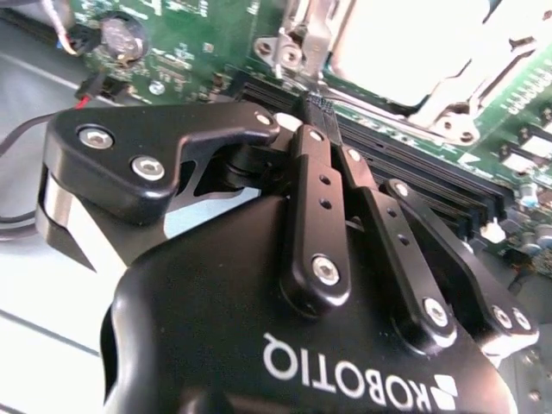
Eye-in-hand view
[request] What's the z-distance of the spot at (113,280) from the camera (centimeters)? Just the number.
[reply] 6.4
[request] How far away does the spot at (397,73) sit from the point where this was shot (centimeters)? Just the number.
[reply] 12.8
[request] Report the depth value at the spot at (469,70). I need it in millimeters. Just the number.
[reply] 120
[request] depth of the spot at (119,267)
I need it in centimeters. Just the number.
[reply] 6.3
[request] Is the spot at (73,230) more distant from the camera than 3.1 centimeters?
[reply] yes
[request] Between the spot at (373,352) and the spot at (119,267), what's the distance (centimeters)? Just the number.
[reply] 4.9
